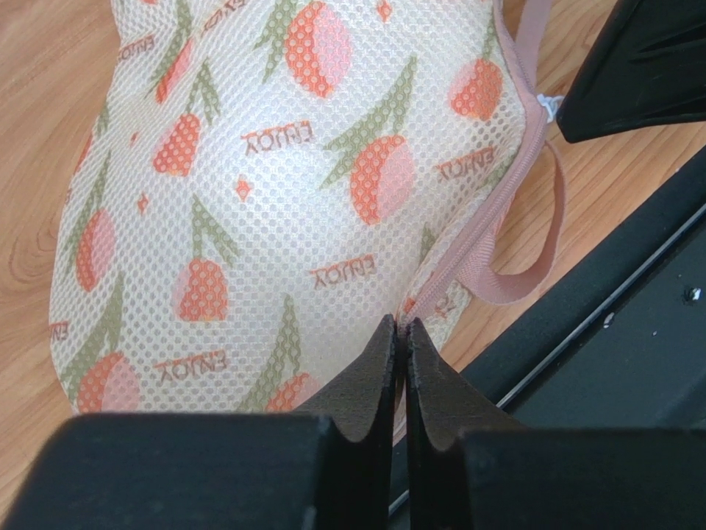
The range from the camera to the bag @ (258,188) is 0.16 metres.
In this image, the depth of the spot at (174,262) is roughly 0.16 metres.
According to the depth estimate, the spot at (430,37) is 0.16 metres from the camera.
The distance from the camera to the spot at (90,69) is 0.23 metres.
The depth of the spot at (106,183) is 0.19 metres.
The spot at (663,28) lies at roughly 0.12 metres from the camera.
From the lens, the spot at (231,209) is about 0.16 metres away.
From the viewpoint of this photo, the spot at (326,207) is 0.16 metres away.
